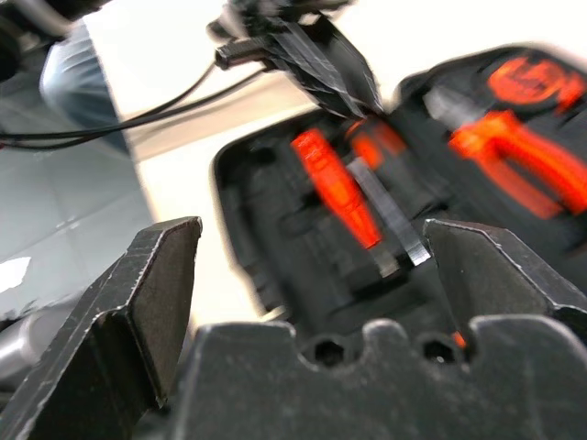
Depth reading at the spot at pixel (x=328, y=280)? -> It's roughly 21.5 cm from the lens.
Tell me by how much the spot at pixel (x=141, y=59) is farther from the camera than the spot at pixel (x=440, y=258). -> Roughly 31.8 cm farther from the camera.
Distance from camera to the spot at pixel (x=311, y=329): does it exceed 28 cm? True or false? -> false
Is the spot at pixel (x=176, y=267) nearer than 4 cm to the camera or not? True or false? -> false
